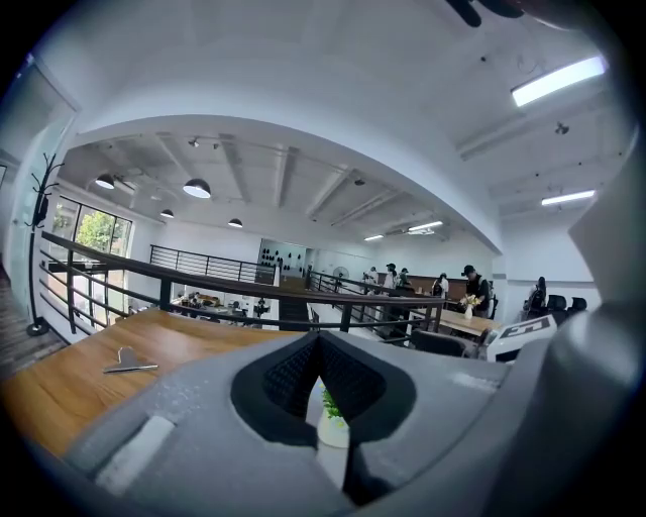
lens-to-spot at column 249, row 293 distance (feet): 3.1
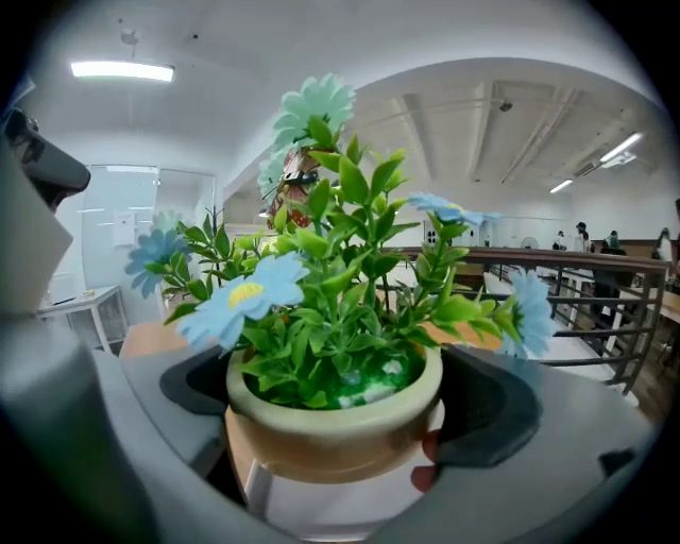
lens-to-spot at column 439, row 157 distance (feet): 13.2
